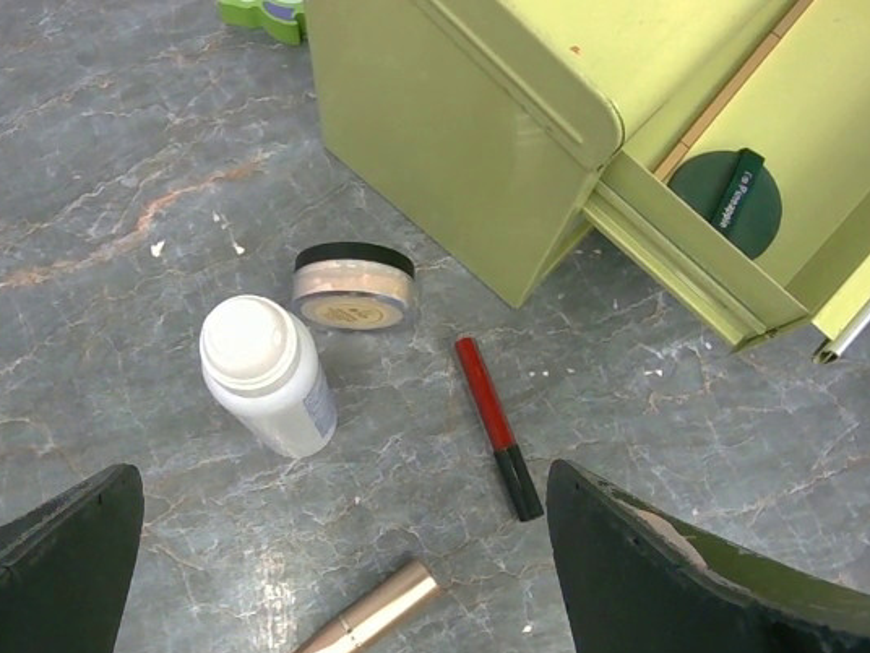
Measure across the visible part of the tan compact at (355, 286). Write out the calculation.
Actual size ≈ 5.9 cm
Endpoints: (294, 286), (414, 286)
Size in pixels = 414 - 294 = 120 px
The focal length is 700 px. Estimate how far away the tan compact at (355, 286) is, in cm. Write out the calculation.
Depth = focal length × actual size / size in pixels = 700 × 5.9 / 120 = 34.4 cm
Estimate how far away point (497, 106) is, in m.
0.256
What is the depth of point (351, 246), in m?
0.337
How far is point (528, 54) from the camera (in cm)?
22.2
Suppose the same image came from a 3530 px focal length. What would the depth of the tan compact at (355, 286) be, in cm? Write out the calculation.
Depth = focal length × actual size / size in pixels = 3530 × 5.9 / 120 = 173.6 cm
